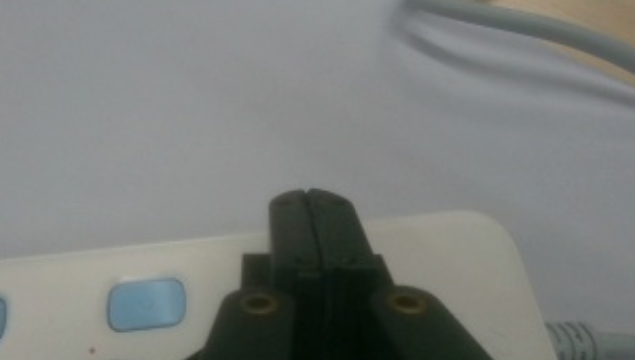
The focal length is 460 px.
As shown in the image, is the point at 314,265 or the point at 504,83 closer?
the point at 314,265

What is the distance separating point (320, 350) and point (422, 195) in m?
0.092

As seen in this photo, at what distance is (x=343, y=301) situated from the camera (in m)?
0.078

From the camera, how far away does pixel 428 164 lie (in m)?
0.167

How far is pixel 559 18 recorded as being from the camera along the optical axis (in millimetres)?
239

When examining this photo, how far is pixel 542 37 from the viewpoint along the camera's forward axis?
178 mm

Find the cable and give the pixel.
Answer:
[557, 34]

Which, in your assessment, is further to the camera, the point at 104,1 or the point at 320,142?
the point at 104,1

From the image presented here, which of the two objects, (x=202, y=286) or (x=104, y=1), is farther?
(x=104, y=1)

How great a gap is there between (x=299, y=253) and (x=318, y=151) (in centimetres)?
8.6

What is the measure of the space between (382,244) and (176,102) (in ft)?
0.317

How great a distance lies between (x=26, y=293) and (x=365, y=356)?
0.268ft

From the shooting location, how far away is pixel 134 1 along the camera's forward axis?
0.191 m

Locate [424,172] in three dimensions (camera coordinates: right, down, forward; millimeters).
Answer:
(37, -2, 165)

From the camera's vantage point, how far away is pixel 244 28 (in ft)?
0.620

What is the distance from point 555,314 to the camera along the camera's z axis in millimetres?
146

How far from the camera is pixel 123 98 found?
0.167 meters

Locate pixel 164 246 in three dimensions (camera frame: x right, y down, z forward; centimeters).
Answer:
(-3.8, 1.7, 11.1)
